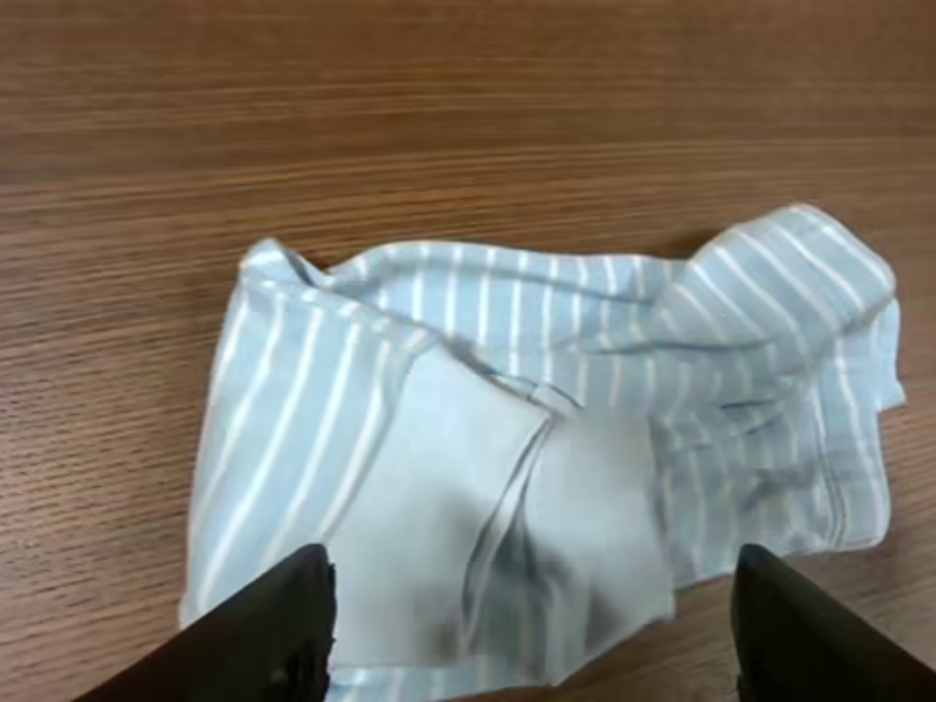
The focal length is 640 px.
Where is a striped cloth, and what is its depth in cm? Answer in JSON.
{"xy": [730, 344], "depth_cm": 19.2}
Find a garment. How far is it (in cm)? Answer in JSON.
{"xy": [506, 418], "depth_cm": 15.5}
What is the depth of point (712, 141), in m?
0.233
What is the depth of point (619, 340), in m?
0.189
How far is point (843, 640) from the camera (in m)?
0.065
